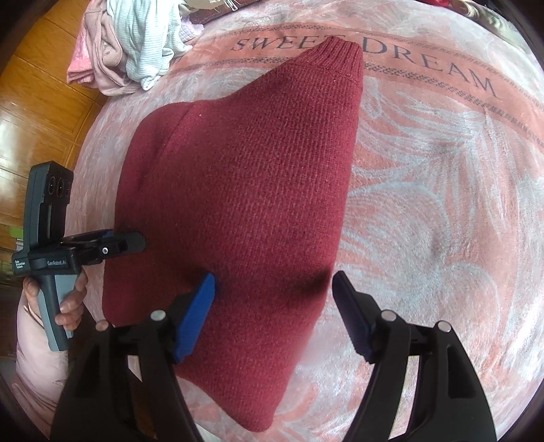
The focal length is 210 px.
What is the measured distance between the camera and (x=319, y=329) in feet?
0.483

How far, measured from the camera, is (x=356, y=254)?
0.150 meters

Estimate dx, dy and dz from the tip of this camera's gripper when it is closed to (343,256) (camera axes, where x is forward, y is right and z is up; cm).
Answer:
(2.5, 5.2, 1.1)

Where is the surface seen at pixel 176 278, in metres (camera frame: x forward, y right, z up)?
(0.146, -0.076, -0.043)

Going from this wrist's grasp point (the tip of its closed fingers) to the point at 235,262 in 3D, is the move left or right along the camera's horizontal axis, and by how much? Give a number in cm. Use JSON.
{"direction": "left", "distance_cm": 2.6}

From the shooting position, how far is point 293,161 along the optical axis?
5.08 inches

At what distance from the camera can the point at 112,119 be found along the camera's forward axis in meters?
0.398

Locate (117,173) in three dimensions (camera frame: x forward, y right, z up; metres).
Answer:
(0.298, -0.290, 0.093)

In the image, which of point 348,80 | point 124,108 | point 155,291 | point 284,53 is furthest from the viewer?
point 124,108

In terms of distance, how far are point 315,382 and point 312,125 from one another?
204mm

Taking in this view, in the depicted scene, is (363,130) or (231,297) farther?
(363,130)

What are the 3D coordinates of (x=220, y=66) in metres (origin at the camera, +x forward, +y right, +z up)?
(0.254, -0.086, 0.249)

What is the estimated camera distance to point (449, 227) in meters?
0.121

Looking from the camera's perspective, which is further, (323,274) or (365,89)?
(365,89)

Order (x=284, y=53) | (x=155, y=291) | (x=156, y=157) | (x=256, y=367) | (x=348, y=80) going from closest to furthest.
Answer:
1. (x=256, y=367)
2. (x=348, y=80)
3. (x=155, y=291)
4. (x=156, y=157)
5. (x=284, y=53)

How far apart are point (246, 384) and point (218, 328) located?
45 mm

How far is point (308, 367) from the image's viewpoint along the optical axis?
14.3 cm

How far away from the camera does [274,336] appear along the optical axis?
11.9 centimetres

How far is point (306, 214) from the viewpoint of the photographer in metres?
0.127

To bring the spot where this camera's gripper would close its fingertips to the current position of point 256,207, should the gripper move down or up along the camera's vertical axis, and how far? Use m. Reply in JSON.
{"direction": "up", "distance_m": 0.046}

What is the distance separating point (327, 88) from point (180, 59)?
422 mm

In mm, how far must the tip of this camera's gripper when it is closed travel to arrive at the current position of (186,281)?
69

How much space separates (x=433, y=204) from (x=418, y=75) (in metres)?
0.157

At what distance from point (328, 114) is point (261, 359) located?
17.3 cm

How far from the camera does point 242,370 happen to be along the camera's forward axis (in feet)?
0.368

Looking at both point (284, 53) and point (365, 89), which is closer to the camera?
point (365, 89)

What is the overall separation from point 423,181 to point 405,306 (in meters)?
0.101
